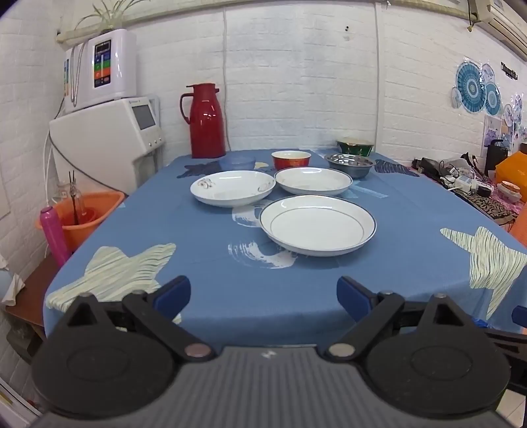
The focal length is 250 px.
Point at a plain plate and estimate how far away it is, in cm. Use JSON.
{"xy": [314, 181], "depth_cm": 59.7}
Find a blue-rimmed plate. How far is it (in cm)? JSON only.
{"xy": [318, 226], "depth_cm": 39.6}
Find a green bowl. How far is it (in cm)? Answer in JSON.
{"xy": [355, 147], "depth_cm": 90.1}
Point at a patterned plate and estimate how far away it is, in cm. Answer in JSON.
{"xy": [233, 188], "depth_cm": 56.2}
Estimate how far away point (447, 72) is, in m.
0.892
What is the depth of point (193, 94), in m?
0.823
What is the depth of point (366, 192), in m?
0.551
